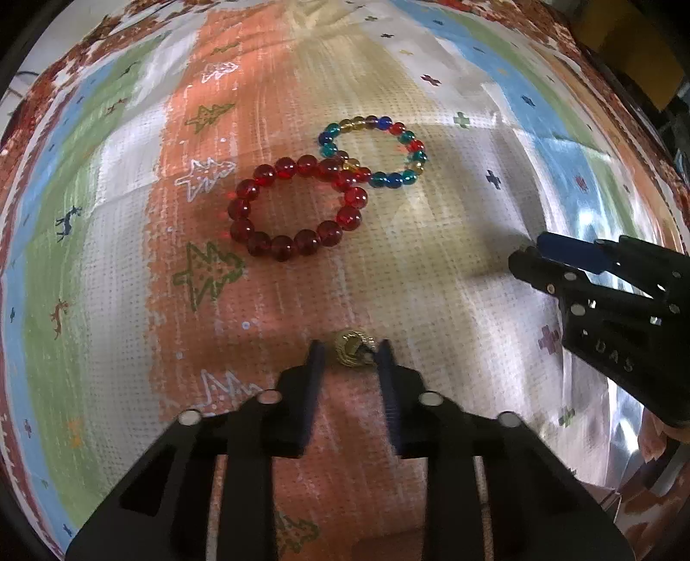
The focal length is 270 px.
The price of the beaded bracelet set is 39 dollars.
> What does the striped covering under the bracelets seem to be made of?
Fabric
> Pick the farther one: the point at 265,301 or the point at 440,92.
point at 440,92
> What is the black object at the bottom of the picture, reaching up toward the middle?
A robot gripper
> How far away does the striped cloth near 431,294 sit from the point where this was shot, in centimetres? Number only.
13.6
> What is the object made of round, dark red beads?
It is a beaded bracelet.
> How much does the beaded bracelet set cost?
The beaded bracelet set costs 39 dollars.
> How far off is the point at 487,404 from whoever took this picture, in centimetres? Number only.
12.3
